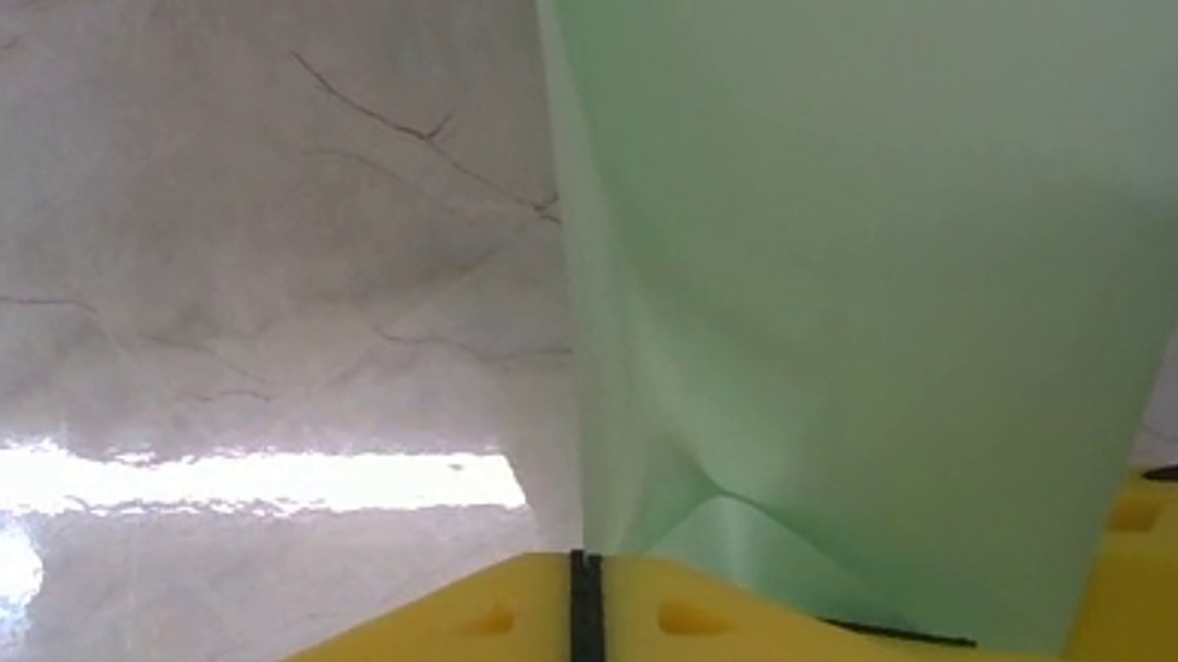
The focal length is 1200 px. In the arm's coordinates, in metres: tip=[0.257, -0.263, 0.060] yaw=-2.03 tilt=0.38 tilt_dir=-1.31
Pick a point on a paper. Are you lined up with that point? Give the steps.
Paper: at (933, 44)
Where the gripper would land: (474, 407)
Error right in the image: about 0.051 m
Error up in the image: about 0.039 m
Image right, in the arm's axes = (cos(yaw), sin(yaw)) = (cos(-2.03), sin(-2.03)) = (-0.443, -0.896)
Image up, in the arm's axes = (-sin(yaw), cos(yaw)) = (0.896, -0.443)
Move = error right * image right + error up * image up = 0.051 * (-0.443, -0.896) + 0.039 * (0.896, -0.443) = (0.012, -0.063) m
New position = tip + move = (0.257, -0.263) + (0.012, -0.063) = (0.269, -0.326) m
Distance to move = sqrt(0.012^2 + (-0.063)^2) = 0.064 m
Lined up (within 0.02 m)? 0.064 >= 0.02, so no
